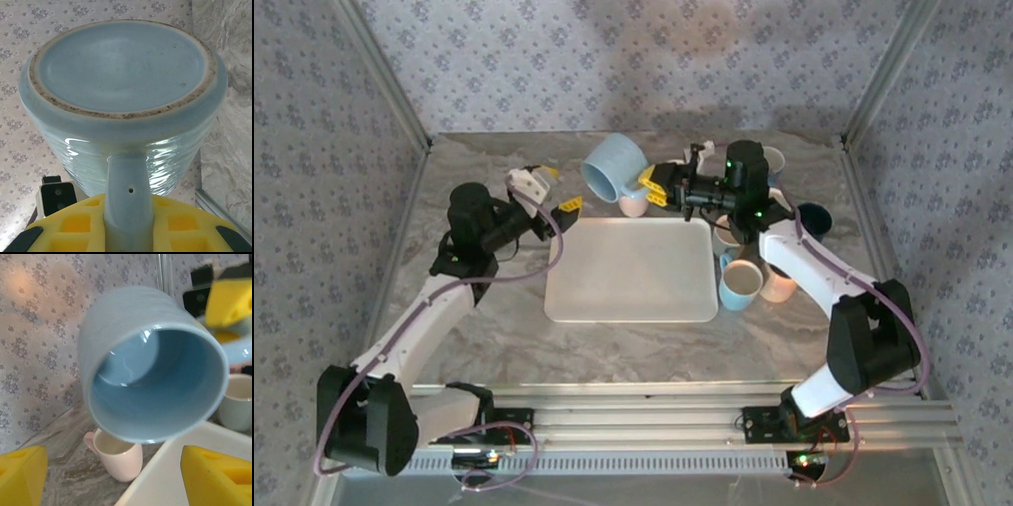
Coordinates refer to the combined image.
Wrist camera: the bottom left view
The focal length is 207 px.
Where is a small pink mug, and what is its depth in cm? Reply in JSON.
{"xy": [116, 456], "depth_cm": 32.3}
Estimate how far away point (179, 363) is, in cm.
17.8
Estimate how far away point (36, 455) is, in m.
0.082
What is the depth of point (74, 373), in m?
0.605
